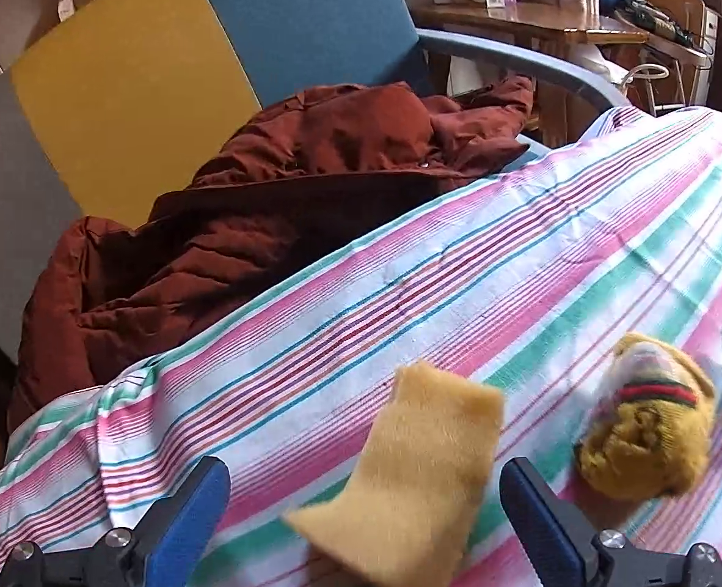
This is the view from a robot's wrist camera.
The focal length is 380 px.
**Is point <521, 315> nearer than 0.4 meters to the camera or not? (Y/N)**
Y

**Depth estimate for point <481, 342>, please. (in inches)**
7.0 inches

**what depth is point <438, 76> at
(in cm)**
99.7 centimeters

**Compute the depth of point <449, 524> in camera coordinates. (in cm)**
9.3 centimeters

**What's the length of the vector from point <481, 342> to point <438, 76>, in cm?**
108.7 centimeters

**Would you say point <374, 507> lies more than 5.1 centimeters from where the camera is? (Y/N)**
Y

